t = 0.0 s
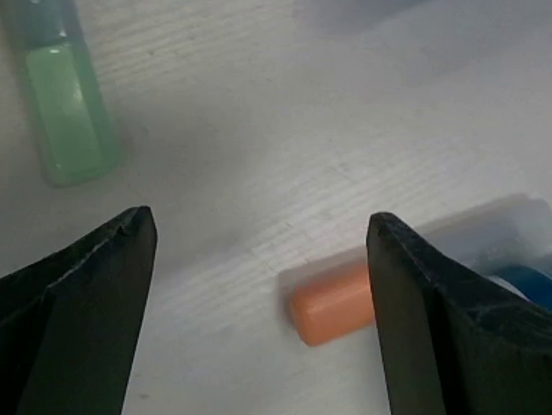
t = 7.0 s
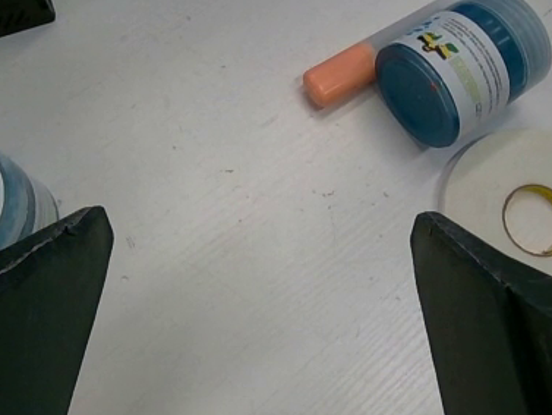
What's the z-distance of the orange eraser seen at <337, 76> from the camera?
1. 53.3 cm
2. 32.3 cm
2.
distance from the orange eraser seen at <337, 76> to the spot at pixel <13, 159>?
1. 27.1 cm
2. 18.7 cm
2.
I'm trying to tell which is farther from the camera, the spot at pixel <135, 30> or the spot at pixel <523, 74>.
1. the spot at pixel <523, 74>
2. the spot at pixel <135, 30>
2.
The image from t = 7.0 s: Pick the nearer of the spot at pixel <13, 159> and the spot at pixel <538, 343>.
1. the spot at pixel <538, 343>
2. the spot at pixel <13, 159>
1.
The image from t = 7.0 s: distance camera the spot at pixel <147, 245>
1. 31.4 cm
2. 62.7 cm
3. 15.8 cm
1.
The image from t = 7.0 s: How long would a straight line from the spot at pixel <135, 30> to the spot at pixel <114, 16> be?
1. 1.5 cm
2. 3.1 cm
1.
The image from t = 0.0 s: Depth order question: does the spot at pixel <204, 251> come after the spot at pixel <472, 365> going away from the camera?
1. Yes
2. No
1.
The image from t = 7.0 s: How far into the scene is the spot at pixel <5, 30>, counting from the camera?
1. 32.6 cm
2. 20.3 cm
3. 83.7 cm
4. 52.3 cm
1.
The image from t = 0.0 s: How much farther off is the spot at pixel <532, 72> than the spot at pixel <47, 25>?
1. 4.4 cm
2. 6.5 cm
2.
